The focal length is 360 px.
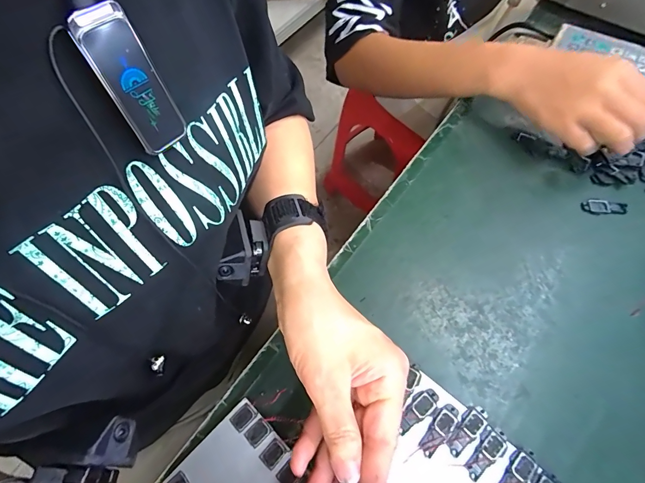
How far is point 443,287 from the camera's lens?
329 millimetres

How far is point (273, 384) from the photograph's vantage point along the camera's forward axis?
0.294 meters

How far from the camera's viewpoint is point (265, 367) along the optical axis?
0.983 ft

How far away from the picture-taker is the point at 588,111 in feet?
1.095

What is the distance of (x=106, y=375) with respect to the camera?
9.02 inches

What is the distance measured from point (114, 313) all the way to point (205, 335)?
3.83 inches

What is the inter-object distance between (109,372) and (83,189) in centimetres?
12.7

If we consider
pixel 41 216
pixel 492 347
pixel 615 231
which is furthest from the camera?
pixel 615 231

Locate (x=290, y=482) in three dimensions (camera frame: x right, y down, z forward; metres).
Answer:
(-0.023, 0.167, 0.250)

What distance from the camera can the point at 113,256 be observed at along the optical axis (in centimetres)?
19.8

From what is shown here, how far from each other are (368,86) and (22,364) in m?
0.497

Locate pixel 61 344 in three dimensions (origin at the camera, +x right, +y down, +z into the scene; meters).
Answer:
(-0.138, 0.055, 0.186)

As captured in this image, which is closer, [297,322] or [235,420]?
[297,322]

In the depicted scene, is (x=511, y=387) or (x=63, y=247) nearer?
(x=63, y=247)

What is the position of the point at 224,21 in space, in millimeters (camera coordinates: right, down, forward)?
(-62, -137, 224)

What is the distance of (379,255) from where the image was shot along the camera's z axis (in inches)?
13.76

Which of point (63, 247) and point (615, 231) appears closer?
point (63, 247)

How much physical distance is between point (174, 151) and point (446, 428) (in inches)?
10.50

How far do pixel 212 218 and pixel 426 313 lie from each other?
200 mm

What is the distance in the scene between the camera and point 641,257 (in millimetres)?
337

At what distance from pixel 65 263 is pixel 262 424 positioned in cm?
17.4

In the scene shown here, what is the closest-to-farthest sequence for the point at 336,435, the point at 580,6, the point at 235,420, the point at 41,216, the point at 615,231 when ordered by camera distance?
the point at 41,216
the point at 336,435
the point at 235,420
the point at 615,231
the point at 580,6

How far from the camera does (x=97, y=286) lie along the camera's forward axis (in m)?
0.194
